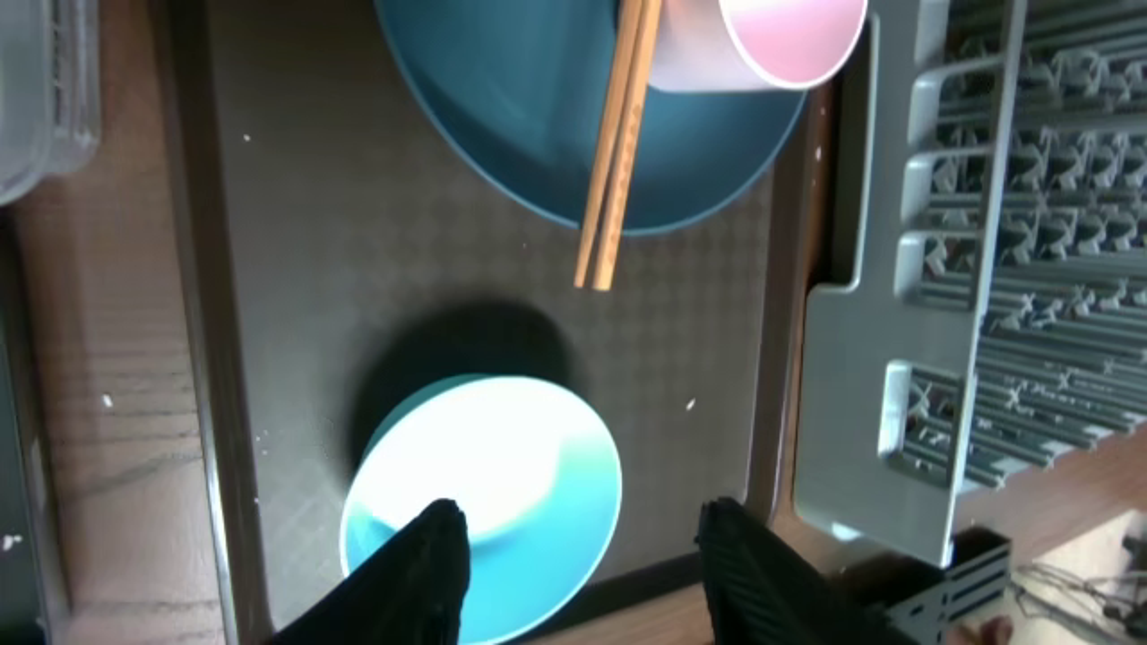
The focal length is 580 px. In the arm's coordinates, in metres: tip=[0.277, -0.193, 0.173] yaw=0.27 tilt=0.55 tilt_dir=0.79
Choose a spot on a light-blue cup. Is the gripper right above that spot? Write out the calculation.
Light-blue cup: pixel (534, 558)
Going straight down, the gripper lands at: (381, 330)
Error right in the picture ≈ 0.061 m
Error up in the picture ≈ -0.112 m
Picture right, in the arm's axes = (cos(yaw), sin(yaw)) = (cos(0.27), sin(0.27)) = (0.964, 0.267)
Picture up, in the arm's axes = (-sin(yaw), cos(yaw)) = (-0.267, 0.964)
Move = error right × picture right + error up × picture up = 0.061 × (0.964, 0.267) + (-0.112) × (-0.267, 0.964) = (0.089, -0.092) m
Target = tip + move = (0.277, -0.193) + (0.089, -0.092) = (0.366, -0.285) m
Distance to move = √(0.089² + (-0.092)²) = 0.128 m
Lined up (within 0.02 m)? 0.128 ≥ 0.02, so no
